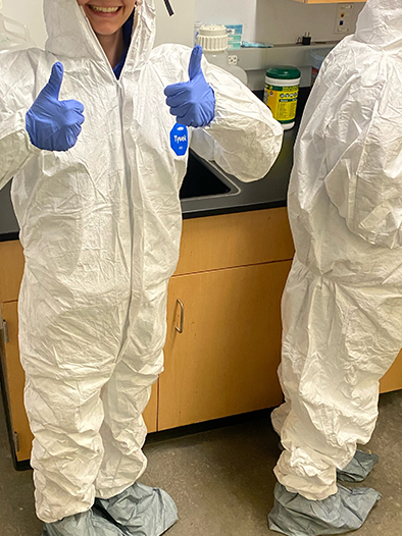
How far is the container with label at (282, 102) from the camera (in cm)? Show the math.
Endpoints: (290, 66), (284, 130)
Real size ≈ 21.0 cm
Size in the image = √((290 - 284)² + (130 - 66)²) = 64 px
Focal length ≈ 590 px
Depth = focal length × real size / size in the image = 590 × 21.0 / 64 = 193.6 cm
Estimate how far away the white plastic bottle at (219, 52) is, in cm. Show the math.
Endpoints: (219, 25), (246, 85)
Real size ≈ 20.4 cm
Size in the image = √((246 - 219)² + (85 - 25)²) = 66 px
Depth = focal length × real size / size in the image = 590 × 20.4 / 66 = 182.4 cm
